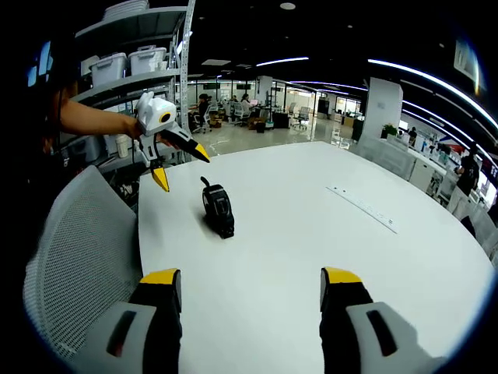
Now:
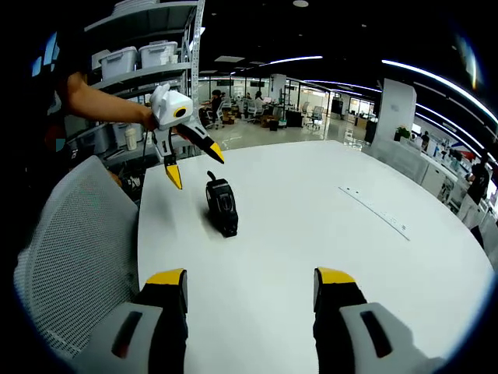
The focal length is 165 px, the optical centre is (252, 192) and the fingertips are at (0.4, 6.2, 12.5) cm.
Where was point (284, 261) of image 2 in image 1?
[280, 259]
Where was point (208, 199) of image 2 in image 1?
[205, 203]
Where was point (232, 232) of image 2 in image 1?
[230, 233]
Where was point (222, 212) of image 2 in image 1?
[219, 215]
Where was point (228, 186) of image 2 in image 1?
[223, 191]
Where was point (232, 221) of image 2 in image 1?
[229, 223]
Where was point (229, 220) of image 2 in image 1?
[226, 222]
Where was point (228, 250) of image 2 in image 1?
[226, 251]
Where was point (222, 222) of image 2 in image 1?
[219, 225]
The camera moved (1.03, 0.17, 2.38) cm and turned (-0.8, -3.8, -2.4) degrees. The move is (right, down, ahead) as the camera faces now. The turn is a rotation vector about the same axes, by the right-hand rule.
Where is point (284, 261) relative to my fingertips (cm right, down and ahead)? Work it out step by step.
In image 1: (280, 259)
Lens distortion: small
Corrected for the turn = (280, 259) rotated by (0.8, 3.8, 2.4) degrees = (288, 259)
Parallax in x = 288 − 284 = 4 px, too small to triangulate
Estimated depth ≈ 26.7 cm
Right of the camera ≈ 5.7 cm
Down from the camera ≈ 12.1 cm
From the fingertips = (right, down, depth) − fingertips = (5.7, 12.1, 26.7) − (0.4, 6.2, 12.5) = (5.3, 5.9, 14.2) cm
Between the fingers? no
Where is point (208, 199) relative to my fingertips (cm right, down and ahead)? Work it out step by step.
In image 1: (205, 203)
Lens distortion: small
Corrected for the turn = (205, 203) rotated by (0.8, 3.8, 2.4) degrees = (216, 199)
Parallax in x = 216 − 208 = 8 px, too small to triangulate
Estimated depth ≈ 34.1 cm
Right of the camera = (x − centre x) × depth ÷ focal length = (208 − 252) × 34.1 ÷ 165 = -9.1 cm
Down from the camera = (y − centre y) × depth ÷ focal length = (199 − 192) × 34.1 ÷ 165 = 1.4 cm
From the fingertips = (right, down, depth) − fingertips = (-9.1, 1.4, 34.1) − (0.4, 6.2, 12.5) = (-9.5, -4.8, 21.6) cm
Between the fingers? no
